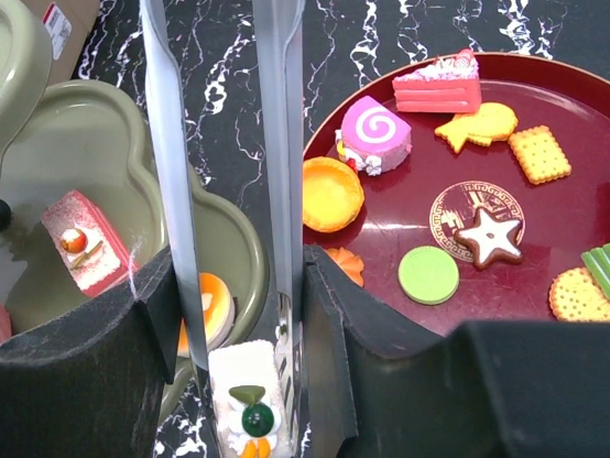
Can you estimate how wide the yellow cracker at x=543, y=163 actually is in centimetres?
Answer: About 3.3 cm.
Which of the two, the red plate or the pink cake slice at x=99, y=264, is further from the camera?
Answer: The red plate.
